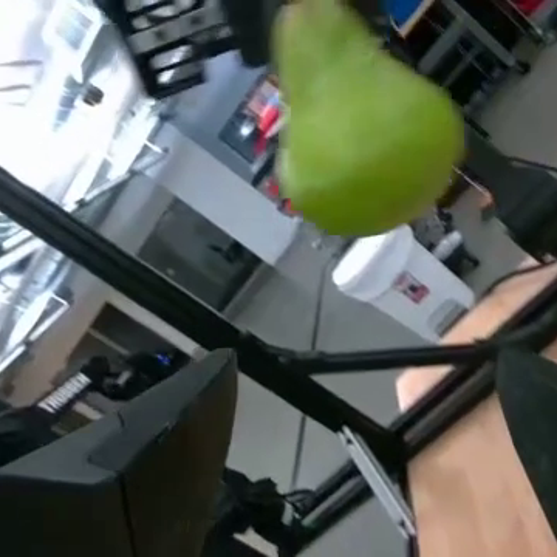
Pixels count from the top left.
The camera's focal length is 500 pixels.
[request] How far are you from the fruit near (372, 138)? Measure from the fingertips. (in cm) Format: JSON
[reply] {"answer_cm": 8.3}
